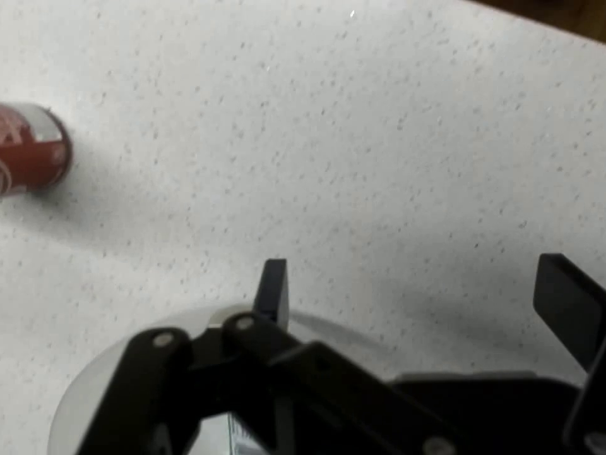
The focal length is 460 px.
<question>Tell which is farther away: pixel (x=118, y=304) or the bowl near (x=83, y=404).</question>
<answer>pixel (x=118, y=304)</answer>
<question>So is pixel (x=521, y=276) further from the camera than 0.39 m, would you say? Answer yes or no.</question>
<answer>No.</answer>
